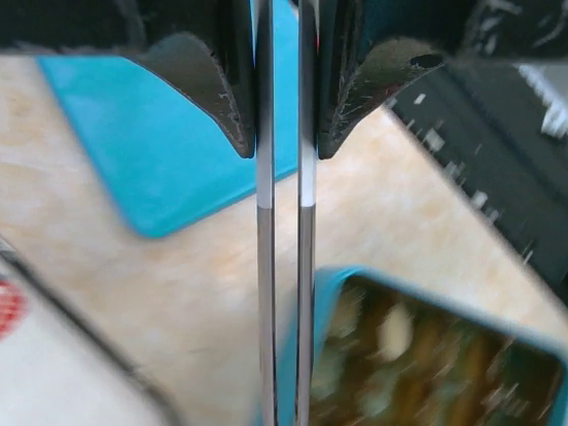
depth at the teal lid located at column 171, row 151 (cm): 31.1
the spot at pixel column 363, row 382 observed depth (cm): 30.0
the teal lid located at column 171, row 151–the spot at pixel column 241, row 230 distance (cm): 7.5
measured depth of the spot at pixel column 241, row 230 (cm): 32.1
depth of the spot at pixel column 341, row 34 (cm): 7.8
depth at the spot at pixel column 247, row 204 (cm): 32.5
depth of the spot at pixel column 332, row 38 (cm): 9.0
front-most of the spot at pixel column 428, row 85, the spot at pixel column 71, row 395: spot at pixel column 71, row 395
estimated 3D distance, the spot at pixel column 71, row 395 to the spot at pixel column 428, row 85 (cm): 34.9
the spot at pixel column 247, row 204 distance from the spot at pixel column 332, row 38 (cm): 23.9
